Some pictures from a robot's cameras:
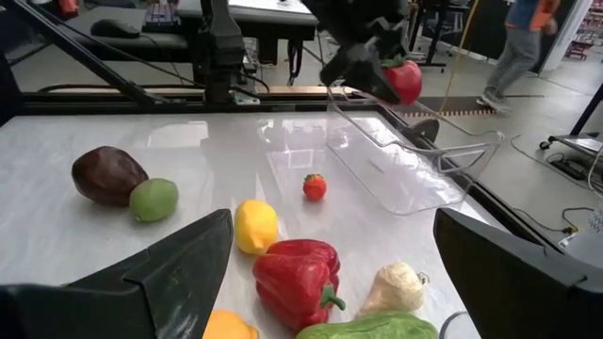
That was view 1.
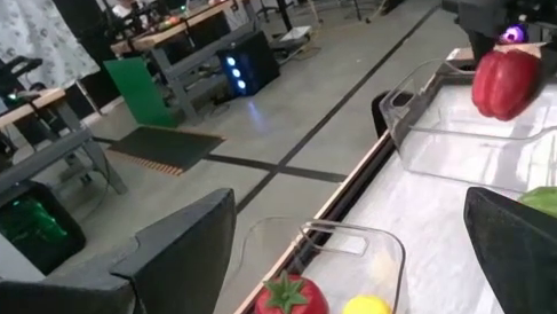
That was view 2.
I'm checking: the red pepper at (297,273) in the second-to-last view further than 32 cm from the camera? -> no
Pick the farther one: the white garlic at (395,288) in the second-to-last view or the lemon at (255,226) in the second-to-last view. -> the lemon
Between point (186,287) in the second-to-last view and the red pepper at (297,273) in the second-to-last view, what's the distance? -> 18.7 cm
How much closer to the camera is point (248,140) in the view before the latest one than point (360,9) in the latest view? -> 404.7 cm
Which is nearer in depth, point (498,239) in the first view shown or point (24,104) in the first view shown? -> point (498,239) in the first view shown
